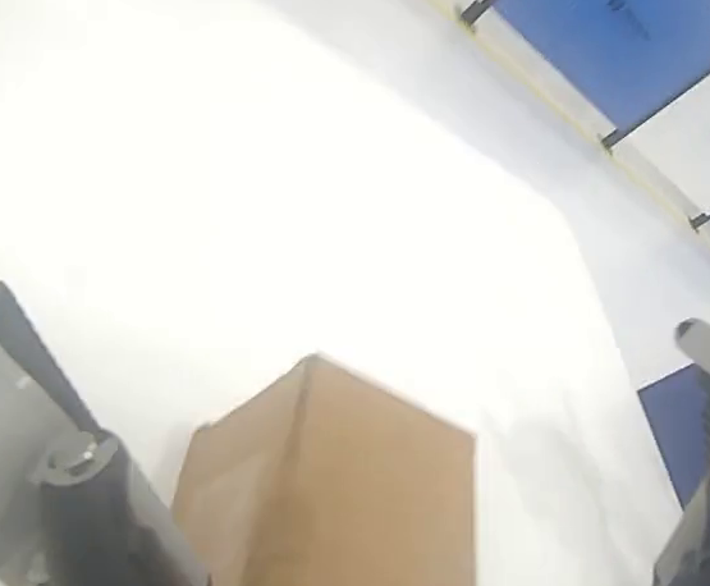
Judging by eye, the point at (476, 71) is 3078 mm from the camera.
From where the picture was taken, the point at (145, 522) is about 83 mm away.
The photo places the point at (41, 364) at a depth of 97 mm.
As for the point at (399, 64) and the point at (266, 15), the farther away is the point at (399, 64).
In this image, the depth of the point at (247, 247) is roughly 344 mm.
